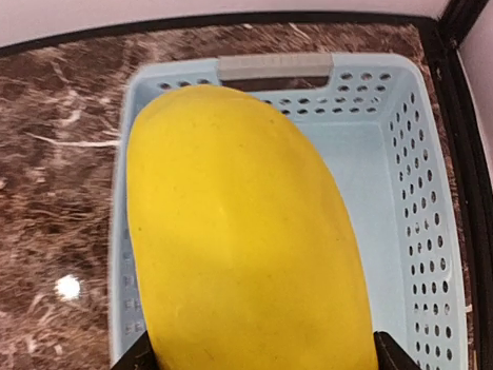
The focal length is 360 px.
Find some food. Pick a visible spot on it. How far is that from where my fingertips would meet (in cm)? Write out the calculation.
Where the fingertips would meet: pixel (268, 351), depth ≈ 9.4 cm
Food: pixel (252, 286), depth ≈ 7.1 cm
Forward = object depth − fingertip depth = 7.1 − 9.4 = -2.3 cm
Right of the fingertips ≈ -0.3 cm
Down from the fingertips ≈ -2.8 cm
Distance = √(forward² + right² + down²) = √((-2.3)² + (-0.3)² + (-2.8)²) = 3.6 cm
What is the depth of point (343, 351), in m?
0.07
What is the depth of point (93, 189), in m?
0.30
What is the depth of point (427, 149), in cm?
22.8
